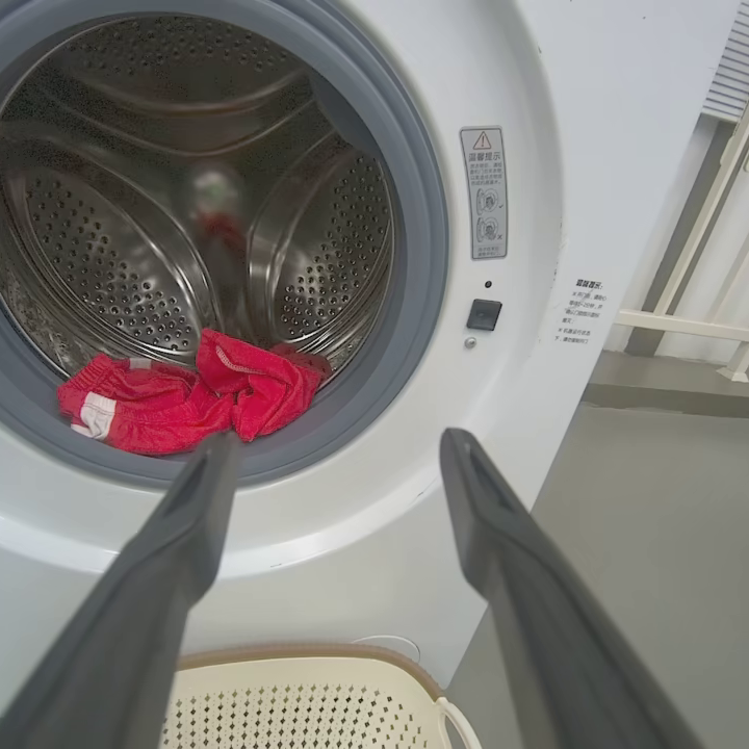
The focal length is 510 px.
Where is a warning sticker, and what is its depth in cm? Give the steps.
Pixel: (483, 138)
Edges: (480, 128), (493, 257)
Apparent size = sqrt((493 - 480)^2 + (257 - 128)^2) = 130 px
Actual size ≈ 7.9 cm
Depth = focal length * actual size / apparent size = 510 * 7.9 / 130 = 31.0 cm
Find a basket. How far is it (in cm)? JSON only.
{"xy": [307, 695], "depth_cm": 45.6}
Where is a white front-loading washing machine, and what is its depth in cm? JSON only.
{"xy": [455, 92], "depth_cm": 28.0}
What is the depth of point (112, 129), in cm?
55.7
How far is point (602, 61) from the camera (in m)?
0.271
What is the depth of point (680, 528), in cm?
88.7
